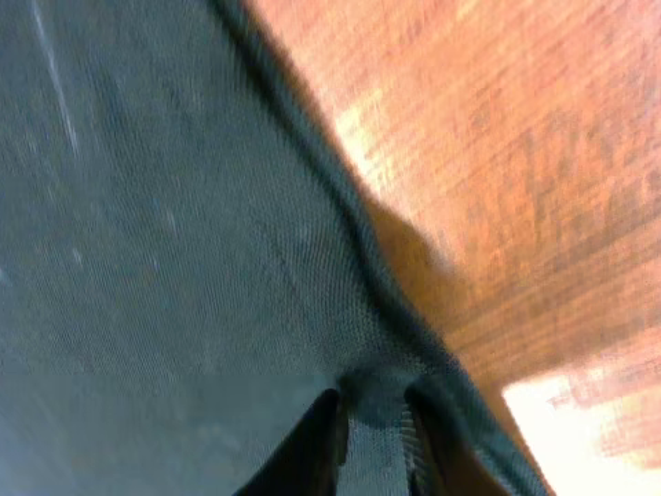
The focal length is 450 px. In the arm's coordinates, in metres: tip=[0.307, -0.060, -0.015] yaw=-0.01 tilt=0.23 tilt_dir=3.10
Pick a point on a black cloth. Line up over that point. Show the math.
Black cloth: at (170, 295)
Going straight down, the gripper lands at: (375, 407)
Offset right in the image ~ -0.047 m
Offset up in the image ~ 0.020 m
Image right, in the arm's axes = (cos(yaw), sin(yaw)) = (cos(-0.01), sin(-0.01)) = (1.000, -0.010)
Image up, in the arm's axes = (-sin(yaw), cos(yaw)) = (0.010, 1.000)
Move = offset right * image right + offset up * image up = -0.047 * (1.000, -0.010) + 0.020 * (0.010, 1.000) = (-0.047, 0.020) m
New position = tip + move = (0.307, -0.060) + (-0.047, 0.020) = (0.260, -0.040) m
Length of the move = sqrt((-0.047)**2 + 0.020**2) = 0.051 m
Lined up before the move (within 0.02 m)? 0.051 >= 0.02, so no
